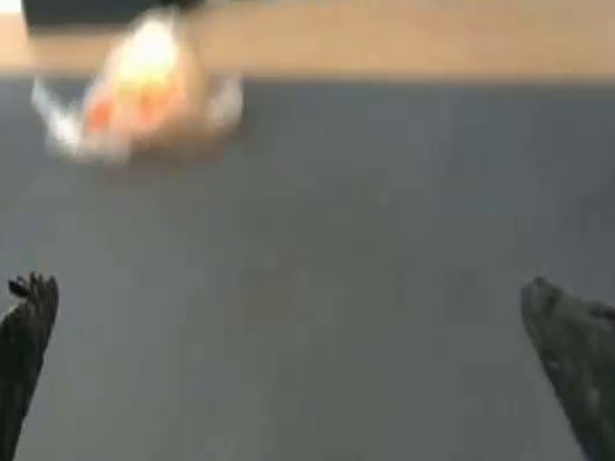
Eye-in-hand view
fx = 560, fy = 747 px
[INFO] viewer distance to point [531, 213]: 31.4 centimetres.
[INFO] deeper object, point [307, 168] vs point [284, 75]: Point [284, 75].
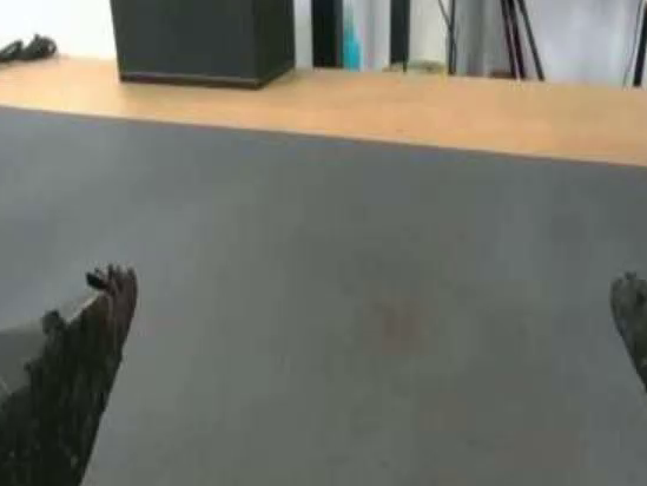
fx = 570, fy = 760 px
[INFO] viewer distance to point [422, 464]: 22.7 centimetres.
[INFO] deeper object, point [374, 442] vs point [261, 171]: Point [261, 171].
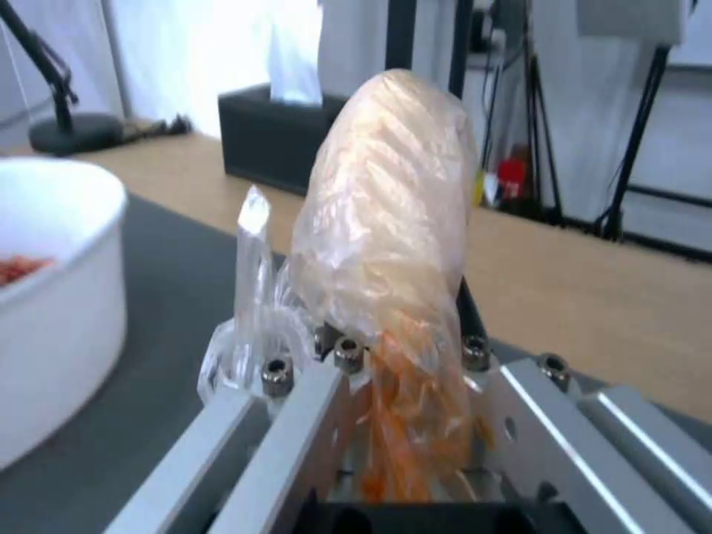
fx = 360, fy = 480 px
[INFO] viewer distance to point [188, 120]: 77.8 centimetres.
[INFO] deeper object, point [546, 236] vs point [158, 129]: Point [158, 129].
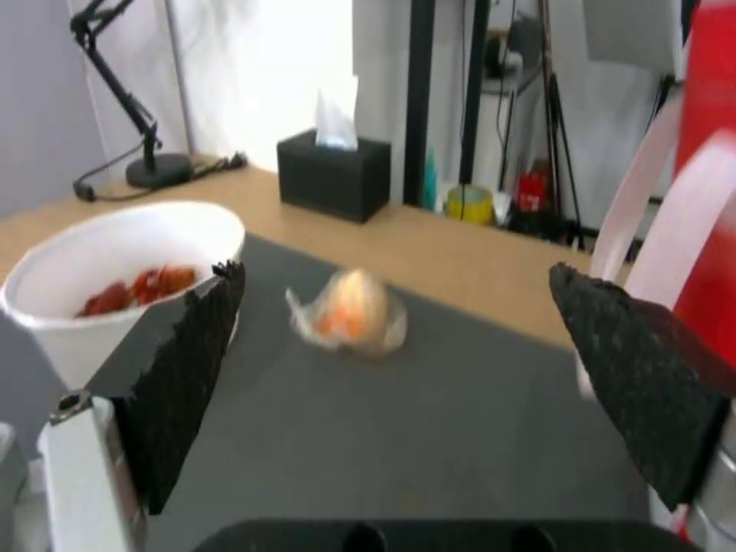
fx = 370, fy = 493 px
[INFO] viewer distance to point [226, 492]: 32.4 centimetres.
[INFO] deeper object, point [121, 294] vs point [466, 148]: Point [466, 148].
